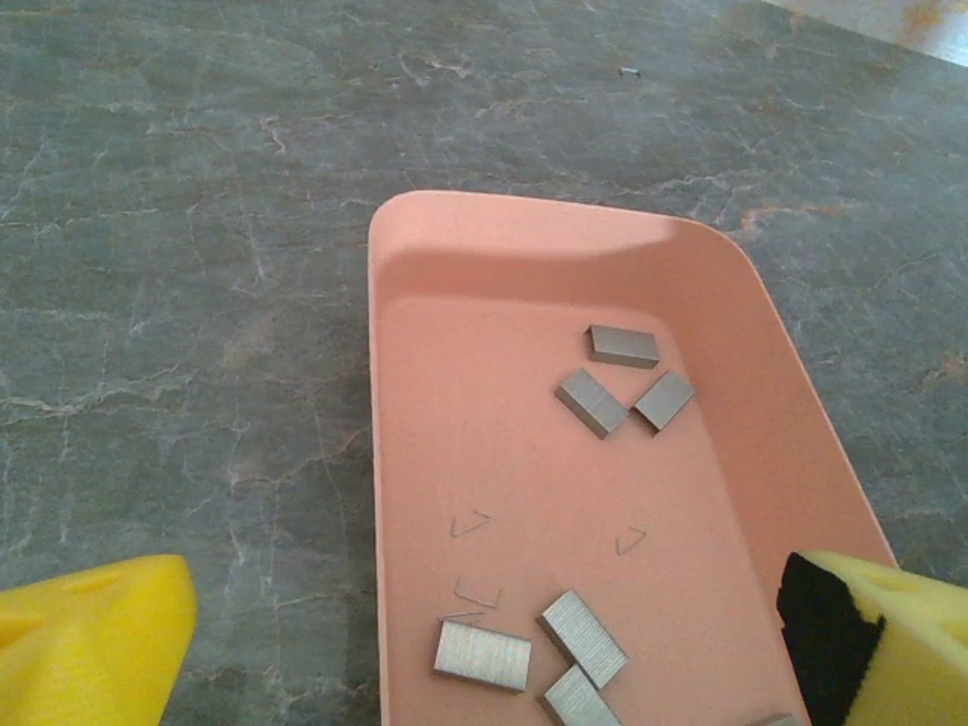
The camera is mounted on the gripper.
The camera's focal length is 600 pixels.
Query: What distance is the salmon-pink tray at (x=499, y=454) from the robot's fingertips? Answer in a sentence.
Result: The straight-line distance between the gripper tips and the salmon-pink tray at (x=499, y=454) is 9 centimetres.
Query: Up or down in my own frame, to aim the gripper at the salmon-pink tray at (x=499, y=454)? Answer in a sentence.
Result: For pointing at the salmon-pink tray at (x=499, y=454), the required vertical shift in the gripper's frame is down.
